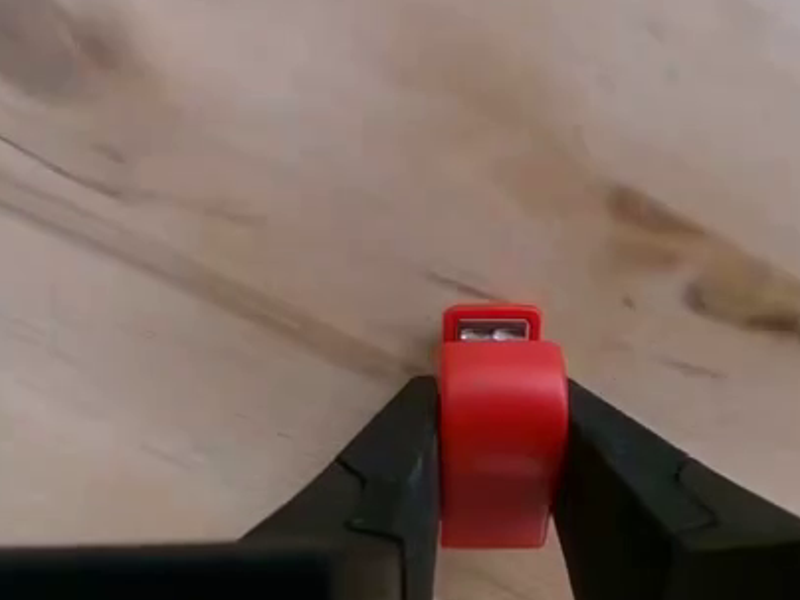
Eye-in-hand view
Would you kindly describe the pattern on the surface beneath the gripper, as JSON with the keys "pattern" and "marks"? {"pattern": "wood grain", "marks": "brown streaks and dark spots"}
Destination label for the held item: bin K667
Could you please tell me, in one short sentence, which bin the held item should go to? The held item should go to bin K667.
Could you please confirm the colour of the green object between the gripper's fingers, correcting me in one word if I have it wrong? Red
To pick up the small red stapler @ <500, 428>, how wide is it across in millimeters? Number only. 17
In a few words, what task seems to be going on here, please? Grasping or placing a small object
